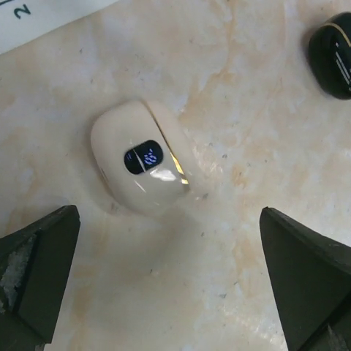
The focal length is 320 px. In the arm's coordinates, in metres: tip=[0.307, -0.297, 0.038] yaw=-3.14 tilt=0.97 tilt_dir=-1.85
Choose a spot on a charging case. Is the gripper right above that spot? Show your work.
Charging case: pixel (344, 55)
Spot straight below the gripper: (150, 213)
Gap right in the image ≈ 0.120 m
Gap up in the image ≈ 0.098 m
Image right, in the arm's axes = (cos(yaw), sin(yaw)) = (cos(-3.14), sin(-3.14)) = (-1.000, -0.002)
Image up, in the arm's axes = (-sin(yaw), cos(yaw)) = (0.002, -1.000)
Move = gap right × image right + gap up × image up = 0.120 × (-1.000, -0.002) + 0.098 × (0.002, -1.000) = (-0.120, -0.098) m
New position = tip + move = (0.307, -0.297) + (-0.120, -0.098) = (0.187, -0.395) m
Distance to move = √((-0.120)² + (-0.098)²) = 0.155 m
Lined up (within 0.02 m)? 0.155 ≥ 0.02, so no
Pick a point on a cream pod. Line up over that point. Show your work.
Cream pod: pixel (144, 165)
Spot straight below the gripper: (150, 213)
Gap right in the image ≈ -0.012 m
Gap up in the image ≈ 0.024 m
Image right, in the arm's axes = (cos(yaw), sin(yaw)) = (cos(-3.14), sin(-3.14)) = (-1.000, -0.002)
Image up, in the arm's axes = (-sin(yaw), cos(yaw)) = (0.002, -1.000)
Move = gap right × image right + gap up × image up = -0.012 × (-1.000, -0.002) + 0.024 × (0.002, -1.000) = (0.012, -0.024) m
New position = tip + move = (0.307, -0.297) + (0.012, -0.024) = (0.319, -0.321) m
Distance to move = √(0.012² + (-0.024)²) = 0.027 m
Lined up already (within 0.02 m)? 0.027 ≥ 0.02, so no
